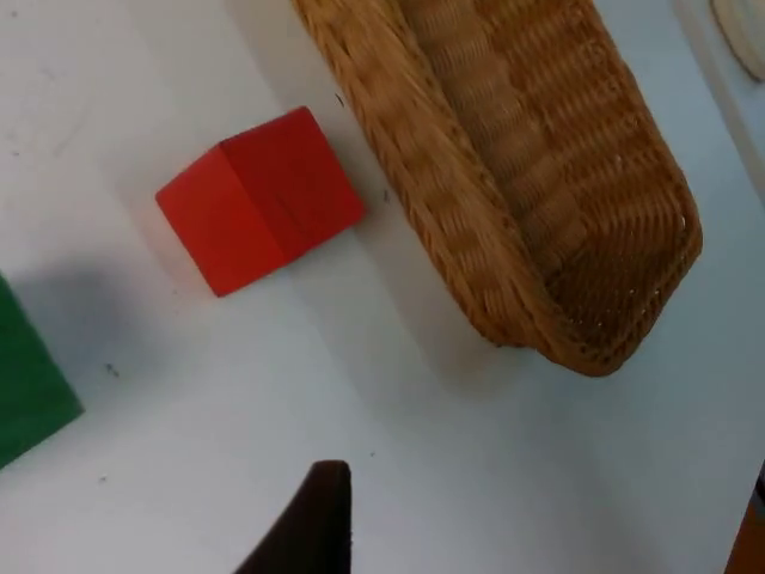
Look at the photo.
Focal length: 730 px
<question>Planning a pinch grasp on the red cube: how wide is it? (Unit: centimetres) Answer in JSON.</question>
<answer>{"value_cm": 4.8}</answer>
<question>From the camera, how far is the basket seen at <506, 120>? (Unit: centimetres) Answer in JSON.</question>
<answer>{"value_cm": 46.4}</answer>
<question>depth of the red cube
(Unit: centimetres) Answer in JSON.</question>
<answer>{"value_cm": 26.5}</answer>
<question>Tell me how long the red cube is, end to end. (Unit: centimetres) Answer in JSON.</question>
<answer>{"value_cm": 6.9}</answer>
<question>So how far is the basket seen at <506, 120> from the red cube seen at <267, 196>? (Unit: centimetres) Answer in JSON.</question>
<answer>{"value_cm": 24.4}</answer>
